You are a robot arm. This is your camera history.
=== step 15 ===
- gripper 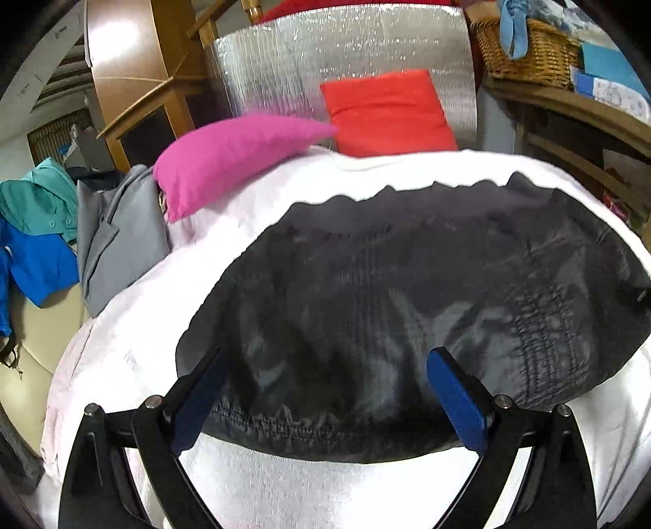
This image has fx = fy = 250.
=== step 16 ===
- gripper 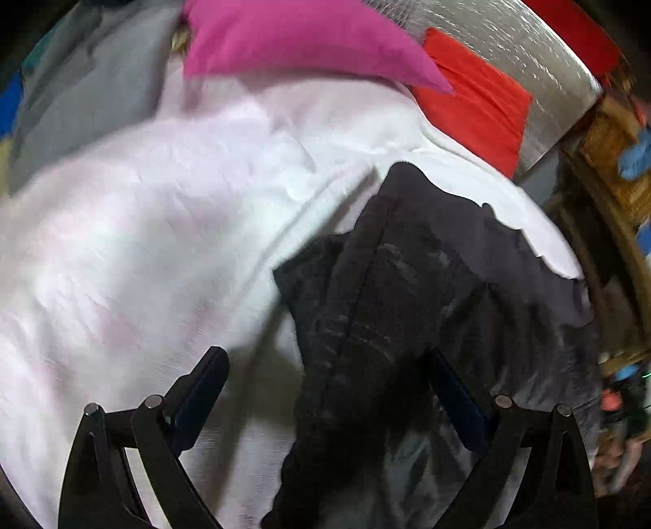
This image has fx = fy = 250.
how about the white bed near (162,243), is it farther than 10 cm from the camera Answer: yes
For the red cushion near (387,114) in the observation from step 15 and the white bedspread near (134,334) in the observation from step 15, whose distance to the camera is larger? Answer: the red cushion
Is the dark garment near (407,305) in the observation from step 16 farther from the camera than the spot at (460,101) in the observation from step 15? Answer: no
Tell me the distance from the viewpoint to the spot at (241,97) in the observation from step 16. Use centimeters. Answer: about 27 cm
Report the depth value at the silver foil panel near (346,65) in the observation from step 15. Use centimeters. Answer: about 64 cm
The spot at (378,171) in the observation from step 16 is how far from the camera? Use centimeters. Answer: about 26 cm
